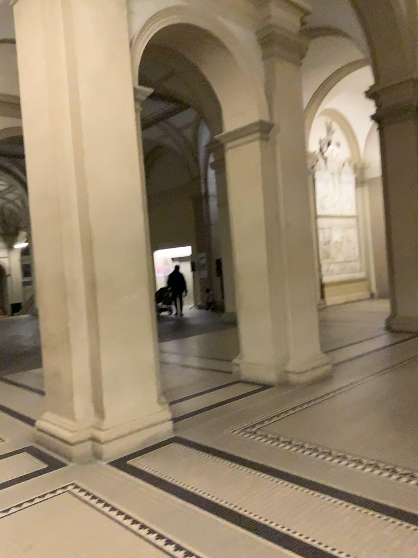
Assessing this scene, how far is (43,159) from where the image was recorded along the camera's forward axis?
12.6 feet

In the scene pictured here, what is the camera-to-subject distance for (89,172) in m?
3.76

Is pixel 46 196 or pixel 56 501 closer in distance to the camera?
pixel 56 501

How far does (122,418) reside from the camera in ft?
12.6

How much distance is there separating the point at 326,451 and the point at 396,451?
0.49m

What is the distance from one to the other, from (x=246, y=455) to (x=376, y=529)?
1.18 m

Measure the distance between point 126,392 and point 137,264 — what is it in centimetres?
108

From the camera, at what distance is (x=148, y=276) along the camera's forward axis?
4.08 meters

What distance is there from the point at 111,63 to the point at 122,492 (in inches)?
132

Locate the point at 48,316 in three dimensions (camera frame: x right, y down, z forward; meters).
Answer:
(-1.37, 0.37, 3.96)

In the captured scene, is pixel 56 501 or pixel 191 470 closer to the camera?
pixel 56 501

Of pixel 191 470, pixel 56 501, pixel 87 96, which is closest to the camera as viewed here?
pixel 56 501

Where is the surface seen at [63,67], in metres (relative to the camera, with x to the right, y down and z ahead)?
(-1.18, -1.67, 3.78)

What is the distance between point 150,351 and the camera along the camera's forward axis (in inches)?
159

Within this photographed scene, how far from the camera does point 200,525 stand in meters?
2.56

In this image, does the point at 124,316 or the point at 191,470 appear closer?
the point at 191,470

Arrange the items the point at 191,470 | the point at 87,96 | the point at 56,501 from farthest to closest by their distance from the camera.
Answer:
the point at 87,96 > the point at 191,470 > the point at 56,501

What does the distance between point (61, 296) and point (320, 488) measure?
8.15 feet

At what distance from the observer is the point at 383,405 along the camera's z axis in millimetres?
4301

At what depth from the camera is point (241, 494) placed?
2.85 meters

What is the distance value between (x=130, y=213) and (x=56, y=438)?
204 centimetres

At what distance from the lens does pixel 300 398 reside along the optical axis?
4691 mm

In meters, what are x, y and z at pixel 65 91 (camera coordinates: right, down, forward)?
(-1.16, -1.48, 3.78)
